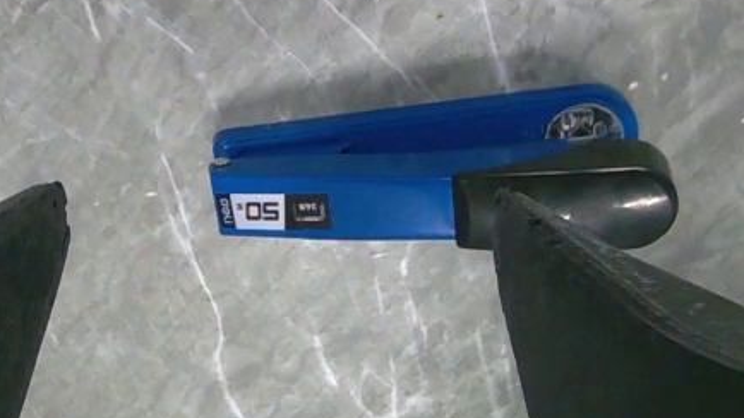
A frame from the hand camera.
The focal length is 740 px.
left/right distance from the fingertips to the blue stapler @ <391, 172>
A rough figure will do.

right: 3 centimetres

